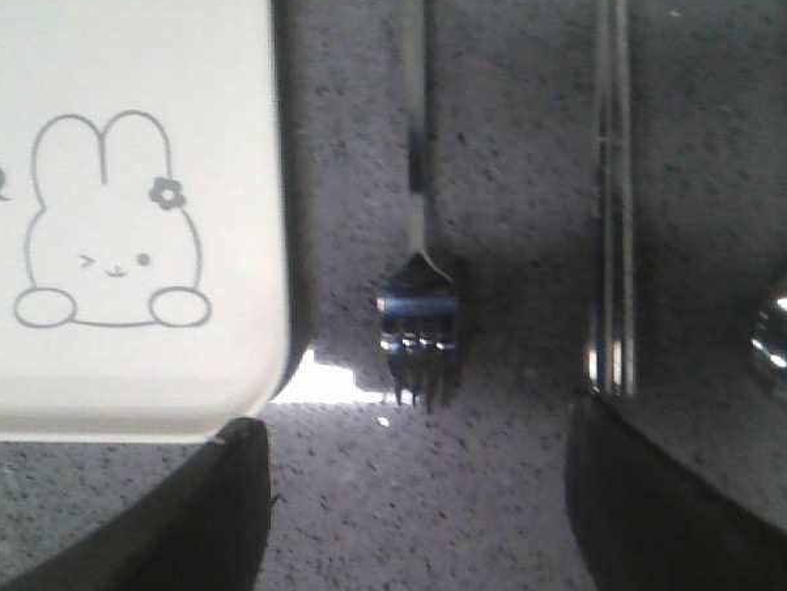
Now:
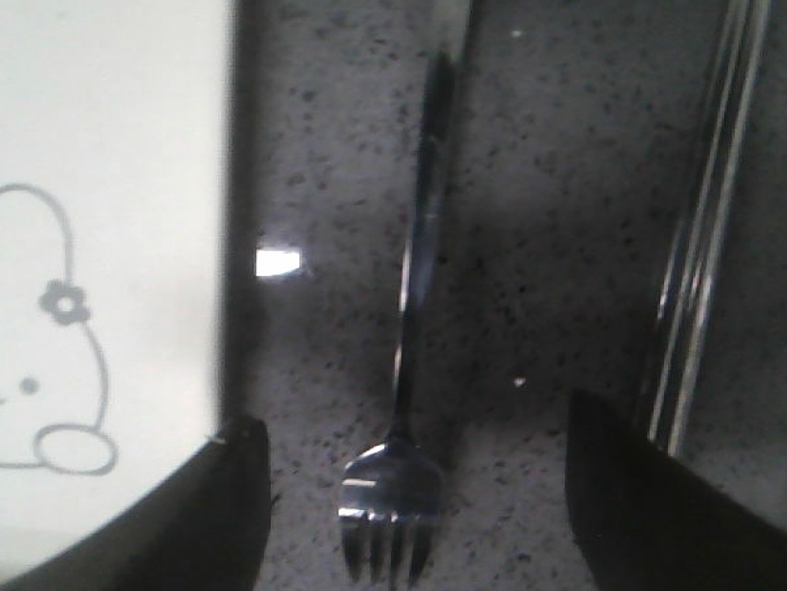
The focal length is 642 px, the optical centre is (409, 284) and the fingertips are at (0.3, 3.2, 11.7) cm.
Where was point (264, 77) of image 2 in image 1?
[292, 22]
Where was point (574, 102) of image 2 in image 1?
[507, 14]
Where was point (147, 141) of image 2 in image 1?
[218, 73]
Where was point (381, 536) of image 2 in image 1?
[417, 366]
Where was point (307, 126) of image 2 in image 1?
[326, 51]
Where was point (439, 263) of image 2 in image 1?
[432, 140]
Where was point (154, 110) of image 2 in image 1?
[222, 51]
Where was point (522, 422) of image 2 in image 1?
[511, 258]
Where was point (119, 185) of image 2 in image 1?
[201, 104]
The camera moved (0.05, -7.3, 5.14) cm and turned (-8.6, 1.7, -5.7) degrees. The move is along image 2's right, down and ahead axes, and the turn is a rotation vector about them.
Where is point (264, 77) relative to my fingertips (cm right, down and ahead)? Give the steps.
Match in image 1: (292, 22)
Lens distortion: small
With the camera's turn undone = (292, 22) rotated by (8.6, -1.7, 5.7) degrees = (296, -113)
Shift in y = -113 - 77 = -190 px
Pixels from centre = -113 - 284 = -397 px
Depth = (focal length * move down - pixels from centre * move ahead) / shift = (642 * (-7.3) - (-397) * 5.14) / (-190) = (-4686.6 - (-2040.58)) / (-190) = -2646.02 / (-190) = 13.9 cm
Right of the camera = (x - centre x) * depth / focal length = (264 - 409) * 13.9 / 642 = -3.1 cm
Down from the camera = (y - centre y) * depth / focal length = (77 - 284) * 13.9 / 642 = -4.5 cm
From the fingertips = (right, down, depth) - fingertips = (-3.1, -4.5, 13.9) - (0.3, 3.2, 11.7) = (-3.4, -7.7, 2.2) cm
Between the fingers? no
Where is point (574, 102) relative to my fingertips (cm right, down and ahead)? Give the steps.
Match in image 1: (507, 14)
Lens distortion: small
With the camera's turn undone = (507, 14) rotated by (8.6, -1.7, 5.7) degrees = (528, -95)
Shift in y = -95 - 102 = -197 px
Pixels from centre = -95 - 284 = -379 px
Depth = (focal length * move down - pixels from centre * move ahead) / shift = (642 * (-7.3) - (-379) * 5.14) / (-197) = (-4686.6 - (-1948.06)) / (-197) = -2738.54 / (-197) = 13.9 cm
Right of the camera = (x - centre x) * depth / focal length = (574 - 409) * 13.9 / 642 = 3.6 cm
Down from the camera = (y - centre y) * depth / focal length = (102 - 284) * 13.9 / 642 = -3.9 cm
From the fingertips = (right, down, depth) - fingertips = (3.6, -3.9, 13.9) - (0.3, 3.2, 11.7) = (3.3, -7.1, 2.2) cm
Between the fingers? no
